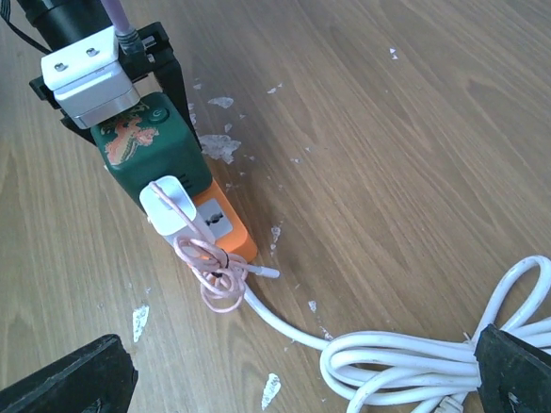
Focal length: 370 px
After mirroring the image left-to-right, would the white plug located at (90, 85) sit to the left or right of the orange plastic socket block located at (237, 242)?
Right
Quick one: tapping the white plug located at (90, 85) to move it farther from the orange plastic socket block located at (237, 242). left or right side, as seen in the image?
Right
